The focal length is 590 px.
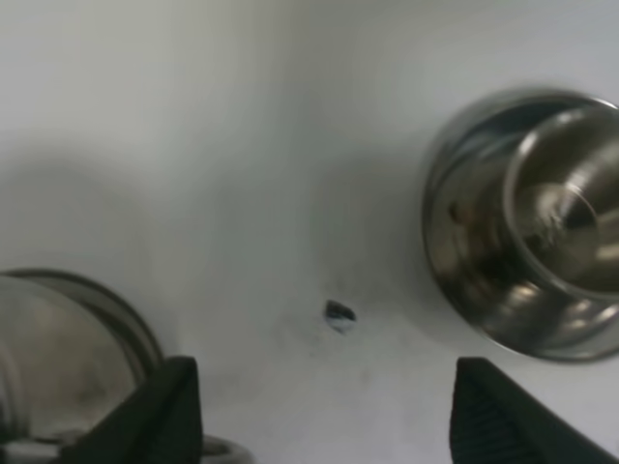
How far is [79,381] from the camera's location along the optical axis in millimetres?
191

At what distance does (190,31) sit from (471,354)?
0.520ft

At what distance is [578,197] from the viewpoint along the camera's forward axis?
0.194m

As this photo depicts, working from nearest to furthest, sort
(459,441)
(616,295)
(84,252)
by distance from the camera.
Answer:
(459,441)
(616,295)
(84,252)

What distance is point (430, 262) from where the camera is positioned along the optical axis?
0.675 ft

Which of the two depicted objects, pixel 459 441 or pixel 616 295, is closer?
pixel 459 441

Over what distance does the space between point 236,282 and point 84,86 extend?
9.6 cm

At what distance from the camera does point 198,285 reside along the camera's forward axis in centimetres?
20.4

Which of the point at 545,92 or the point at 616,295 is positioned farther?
the point at 545,92

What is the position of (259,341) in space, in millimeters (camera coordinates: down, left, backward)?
(38, 17, -200)

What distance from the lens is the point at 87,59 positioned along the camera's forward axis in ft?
0.744

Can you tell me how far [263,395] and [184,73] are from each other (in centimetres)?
12.2

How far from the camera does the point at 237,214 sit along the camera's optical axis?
8.30 inches

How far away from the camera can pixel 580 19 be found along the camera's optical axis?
0.229m

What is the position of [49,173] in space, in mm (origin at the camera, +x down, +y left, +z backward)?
(-21, 93, -214)

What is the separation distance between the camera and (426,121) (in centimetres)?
22.0

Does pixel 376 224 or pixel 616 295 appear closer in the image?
pixel 616 295

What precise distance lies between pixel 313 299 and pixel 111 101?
0.349 feet

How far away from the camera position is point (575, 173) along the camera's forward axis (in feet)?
0.635

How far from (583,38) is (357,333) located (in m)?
0.143

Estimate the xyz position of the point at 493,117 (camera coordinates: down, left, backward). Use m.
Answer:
(-0.042, -0.068, -0.218)

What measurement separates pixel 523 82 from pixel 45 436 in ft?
0.676

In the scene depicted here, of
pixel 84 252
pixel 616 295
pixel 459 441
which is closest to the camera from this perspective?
pixel 459 441
